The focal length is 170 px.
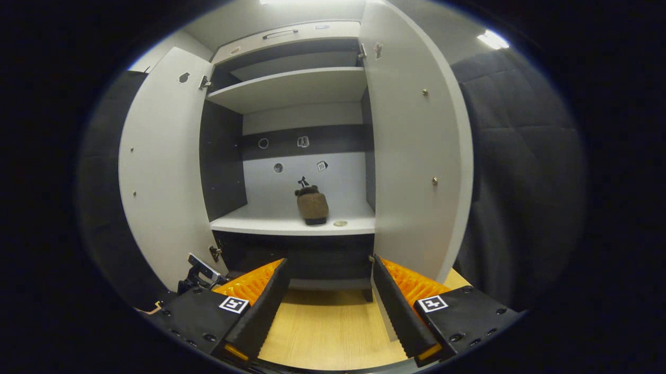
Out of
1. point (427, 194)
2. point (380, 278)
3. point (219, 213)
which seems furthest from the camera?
point (219, 213)

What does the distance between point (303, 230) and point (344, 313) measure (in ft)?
1.089

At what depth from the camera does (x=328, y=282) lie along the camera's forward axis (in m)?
0.405

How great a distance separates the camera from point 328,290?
1.230 feet

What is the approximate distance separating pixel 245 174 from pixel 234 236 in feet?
0.970

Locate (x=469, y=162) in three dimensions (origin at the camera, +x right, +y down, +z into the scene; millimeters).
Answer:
(98, -21, 91)

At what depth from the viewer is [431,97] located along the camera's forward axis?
11.3 cm

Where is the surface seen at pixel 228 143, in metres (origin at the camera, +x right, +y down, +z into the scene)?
(-0.386, -0.188, 0.522)

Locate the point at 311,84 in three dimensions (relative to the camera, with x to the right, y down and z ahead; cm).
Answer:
(-6.1, -34.5, 41.0)

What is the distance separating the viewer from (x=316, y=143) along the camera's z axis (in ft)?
2.068

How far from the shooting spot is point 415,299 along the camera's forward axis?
0.229ft

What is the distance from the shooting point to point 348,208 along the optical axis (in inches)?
21.89

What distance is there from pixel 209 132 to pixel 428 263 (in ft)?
2.028

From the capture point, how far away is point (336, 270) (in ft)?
1.514

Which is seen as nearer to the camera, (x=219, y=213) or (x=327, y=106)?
(x=219, y=213)

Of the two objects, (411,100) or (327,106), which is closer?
(411,100)

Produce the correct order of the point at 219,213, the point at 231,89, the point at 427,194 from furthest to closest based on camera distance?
the point at 219,213 > the point at 231,89 > the point at 427,194

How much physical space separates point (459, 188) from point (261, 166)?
67.2 cm

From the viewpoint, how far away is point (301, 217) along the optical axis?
0.476m

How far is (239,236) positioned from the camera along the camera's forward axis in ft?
1.761

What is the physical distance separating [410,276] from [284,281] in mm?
103

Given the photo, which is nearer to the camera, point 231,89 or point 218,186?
point 231,89

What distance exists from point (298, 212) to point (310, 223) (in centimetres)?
13.5
